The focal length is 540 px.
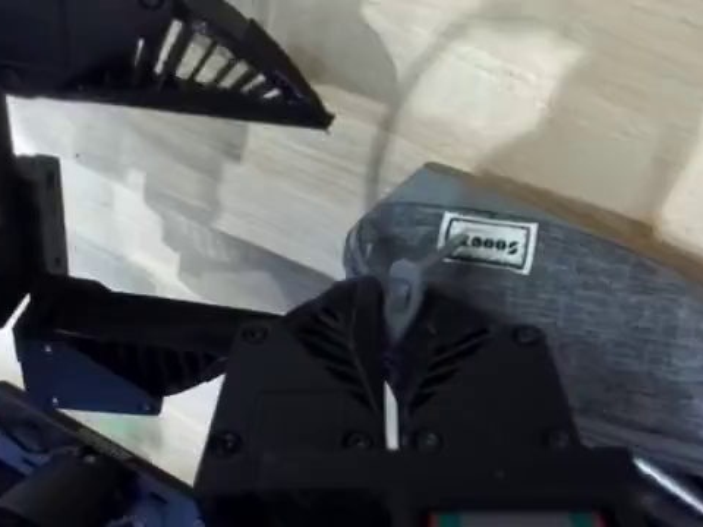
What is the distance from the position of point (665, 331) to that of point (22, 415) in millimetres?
427

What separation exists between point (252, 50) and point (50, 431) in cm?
36.1

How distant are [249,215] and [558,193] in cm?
15.9

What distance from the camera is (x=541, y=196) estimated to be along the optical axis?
234mm

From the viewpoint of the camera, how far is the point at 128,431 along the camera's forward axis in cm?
39.2

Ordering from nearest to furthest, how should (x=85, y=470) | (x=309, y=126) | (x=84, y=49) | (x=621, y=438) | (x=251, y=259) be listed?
(x=84, y=49) < (x=309, y=126) < (x=621, y=438) < (x=251, y=259) < (x=85, y=470)

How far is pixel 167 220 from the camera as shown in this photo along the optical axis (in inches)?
12.36

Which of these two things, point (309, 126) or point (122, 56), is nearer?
point (122, 56)

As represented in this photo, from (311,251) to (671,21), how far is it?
19.0cm

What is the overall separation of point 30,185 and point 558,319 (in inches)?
8.17

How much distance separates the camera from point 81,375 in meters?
0.22

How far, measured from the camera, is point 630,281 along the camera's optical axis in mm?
205

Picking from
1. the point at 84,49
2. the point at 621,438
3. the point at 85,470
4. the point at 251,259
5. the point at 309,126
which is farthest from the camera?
the point at 85,470

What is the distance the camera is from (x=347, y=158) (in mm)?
261

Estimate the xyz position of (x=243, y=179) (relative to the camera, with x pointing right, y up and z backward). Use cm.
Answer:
(-5.6, 4.5, -28.6)

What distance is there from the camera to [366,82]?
0.24m

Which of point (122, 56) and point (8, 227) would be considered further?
point (8, 227)

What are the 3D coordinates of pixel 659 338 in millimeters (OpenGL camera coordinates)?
(116, -28, -194)

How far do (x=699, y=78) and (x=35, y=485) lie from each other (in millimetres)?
439

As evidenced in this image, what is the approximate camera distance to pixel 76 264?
0.35 meters

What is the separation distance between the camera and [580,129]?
21.9 centimetres

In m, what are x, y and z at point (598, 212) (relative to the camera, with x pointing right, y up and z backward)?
(0.108, 0.022, -0.228)

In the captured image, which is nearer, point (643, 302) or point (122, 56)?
point (122, 56)
